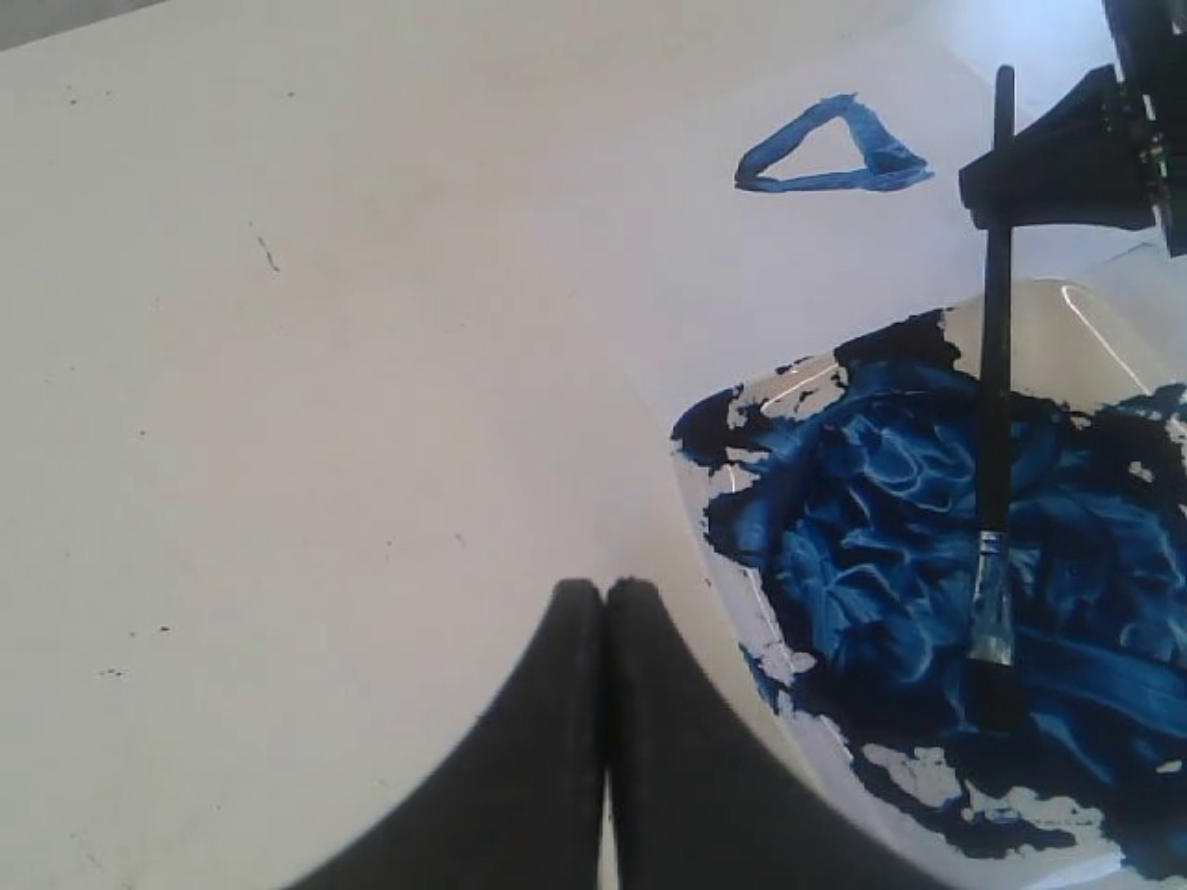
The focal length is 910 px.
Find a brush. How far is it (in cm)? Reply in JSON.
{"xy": [995, 696], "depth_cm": 34.3}
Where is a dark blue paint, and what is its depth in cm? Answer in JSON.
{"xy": [855, 523], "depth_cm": 38.4}
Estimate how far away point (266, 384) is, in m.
0.438
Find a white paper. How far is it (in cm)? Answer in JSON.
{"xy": [711, 282], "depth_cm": 47.2}
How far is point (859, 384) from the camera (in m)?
0.422
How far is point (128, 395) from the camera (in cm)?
43.4
